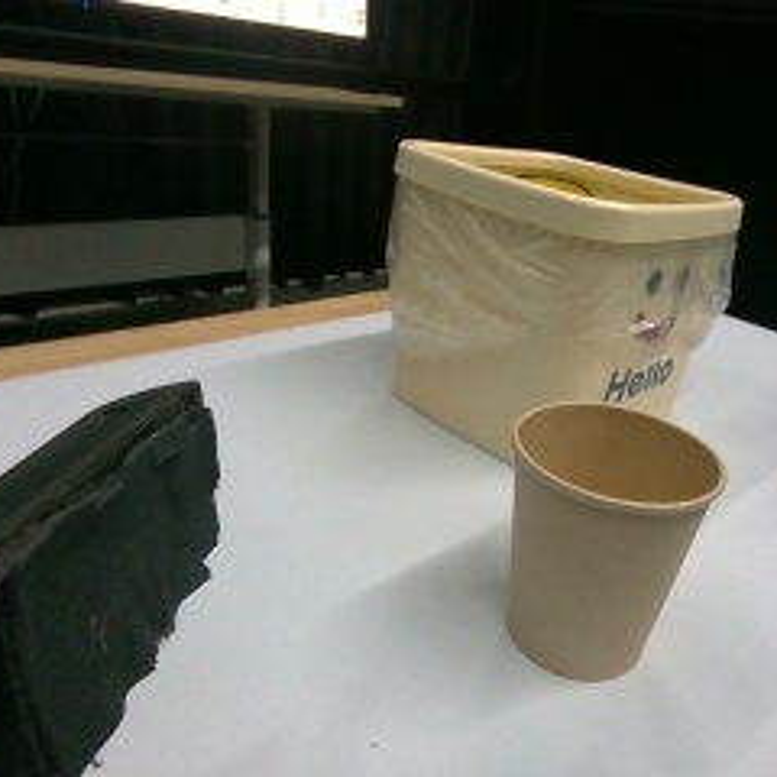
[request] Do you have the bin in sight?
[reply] Yes
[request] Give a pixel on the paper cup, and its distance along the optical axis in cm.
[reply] (613, 551), 22.0 centimetres
